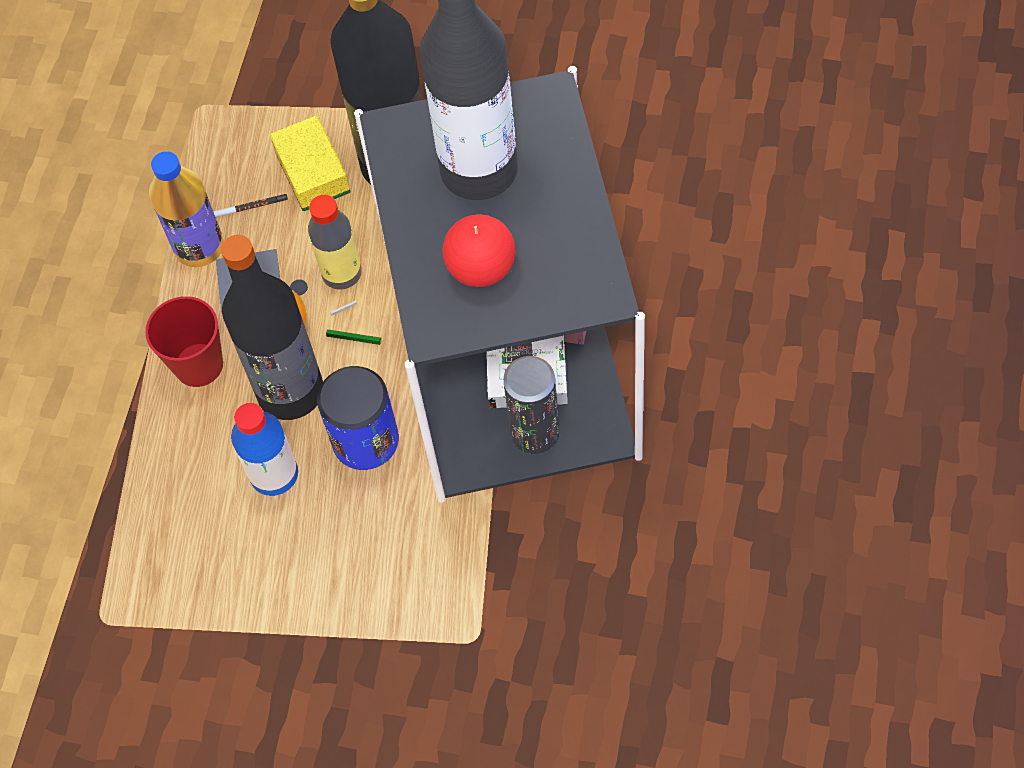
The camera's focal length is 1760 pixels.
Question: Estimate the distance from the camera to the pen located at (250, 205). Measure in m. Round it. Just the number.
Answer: 2.1

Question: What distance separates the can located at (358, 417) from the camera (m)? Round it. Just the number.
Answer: 1.8

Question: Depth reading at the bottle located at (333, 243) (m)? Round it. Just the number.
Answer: 1.9

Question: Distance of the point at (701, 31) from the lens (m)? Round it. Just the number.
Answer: 2.2

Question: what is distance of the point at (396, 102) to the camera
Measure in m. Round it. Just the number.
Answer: 1.9

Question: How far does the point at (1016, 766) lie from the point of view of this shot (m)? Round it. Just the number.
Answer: 1.7

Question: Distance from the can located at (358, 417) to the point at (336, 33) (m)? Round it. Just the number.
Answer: 0.4

